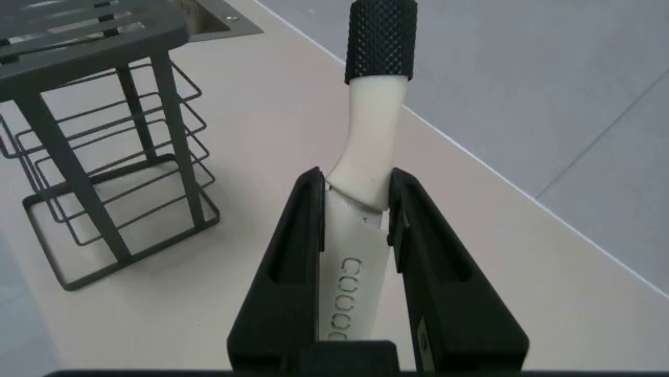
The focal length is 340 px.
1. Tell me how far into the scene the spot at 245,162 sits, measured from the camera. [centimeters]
about 41.3 centimeters
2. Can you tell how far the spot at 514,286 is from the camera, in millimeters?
about 387 millimeters
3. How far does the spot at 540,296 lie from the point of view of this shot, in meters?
about 0.387 meters
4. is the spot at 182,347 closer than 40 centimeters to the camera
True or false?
true
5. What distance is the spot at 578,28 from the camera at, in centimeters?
about 37.4 centimeters
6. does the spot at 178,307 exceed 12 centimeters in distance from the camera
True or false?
true
